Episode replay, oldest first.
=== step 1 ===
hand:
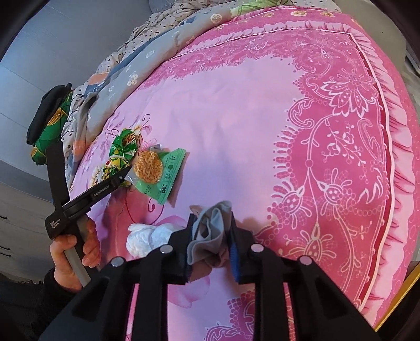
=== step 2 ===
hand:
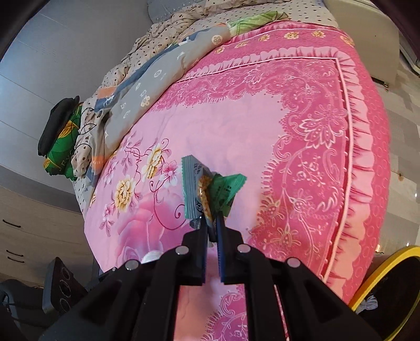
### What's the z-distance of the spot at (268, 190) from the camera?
Its depth is about 0.221 m.

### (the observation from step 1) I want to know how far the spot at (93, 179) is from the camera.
It's about 0.351 m away.

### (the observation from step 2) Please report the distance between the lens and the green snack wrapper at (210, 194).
The camera is 0.126 m from the green snack wrapper at (210, 194).

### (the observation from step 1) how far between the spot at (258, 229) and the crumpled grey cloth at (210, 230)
The distance is about 0.054 m.

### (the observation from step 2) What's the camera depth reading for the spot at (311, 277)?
The depth is 0.053 m.

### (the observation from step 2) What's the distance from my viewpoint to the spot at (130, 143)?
I'd estimate 0.508 m.

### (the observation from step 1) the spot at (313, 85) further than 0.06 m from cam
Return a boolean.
true

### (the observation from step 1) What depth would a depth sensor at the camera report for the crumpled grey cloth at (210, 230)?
It's 0.100 m away.

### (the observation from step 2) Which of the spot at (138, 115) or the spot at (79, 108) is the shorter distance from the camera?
The spot at (138, 115) is nearer the lens.

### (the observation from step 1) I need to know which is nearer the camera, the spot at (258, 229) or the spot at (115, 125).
The spot at (258, 229) is closest.

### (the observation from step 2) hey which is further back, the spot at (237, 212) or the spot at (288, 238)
the spot at (237, 212)

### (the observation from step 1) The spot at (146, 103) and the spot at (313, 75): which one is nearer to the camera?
The spot at (313, 75) is closer.

